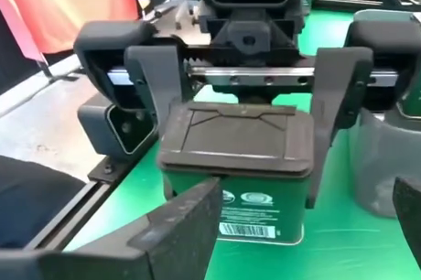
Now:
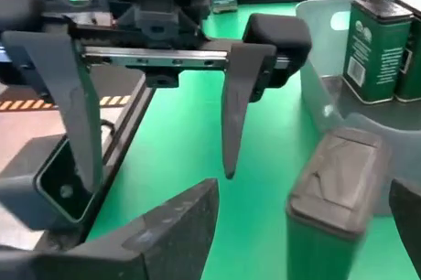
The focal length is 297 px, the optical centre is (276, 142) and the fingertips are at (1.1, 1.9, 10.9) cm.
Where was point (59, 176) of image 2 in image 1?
[124, 114]
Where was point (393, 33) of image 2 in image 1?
out of view
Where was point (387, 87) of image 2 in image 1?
out of view
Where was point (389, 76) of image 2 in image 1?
out of view
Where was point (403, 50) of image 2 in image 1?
out of view
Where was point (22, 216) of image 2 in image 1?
[92, 139]
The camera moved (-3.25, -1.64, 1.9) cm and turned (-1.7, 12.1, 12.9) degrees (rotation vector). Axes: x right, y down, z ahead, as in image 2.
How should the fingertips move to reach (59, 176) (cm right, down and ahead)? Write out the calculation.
Match in image 1: (124, 114)
Lens distortion: small
With the camera's turn undone = (124, 114) rotated by (1.7, -12.1, -12.9) degrees = (30, 148)
Shift in x = 30 - 59 = -29 px
Pixels from centre = 30 - 276 = -246 px
Depth = (focal length * move right - pixels from centre * move ahead) / shift = (297 * (-3.25) - (-246) * 1.9) / (-29) = (-965.25 - (-467.4)) / (-29) = -497.85 / (-29) = 17.2 cm
Right of the camera: about -12.8 cm
Down from the camera: about 2.0 cm
From the fingertips = (right, down, depth) - fingertips = (-12.8, 2.0, 17.2) - (1.1, 1.9, 10.9) = (-13.9, 0.1, 6.3) cm
Is that point where the fingertips would close? no
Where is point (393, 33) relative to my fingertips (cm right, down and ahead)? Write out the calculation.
Match in image 1: out of view, so can't triangulate
Depth: about 24.2 cm
Right of the camera = (x - centre x) * depth / focal length = (393 - 276) * 24.2 / 297 = 9.5 cm
Down from the camera = (y - centre y) * depth / focal length = (33 - 142) * 24.2 / 297 = -8.9 cm
From the fingertips = (right, down, depth) - fingertips = (9.5, -8.9, 24.2) - (1.1, 1.9, 10.9) = (8.4, -10.8, 13.3) cm
Is that point where the fingertips would close? no
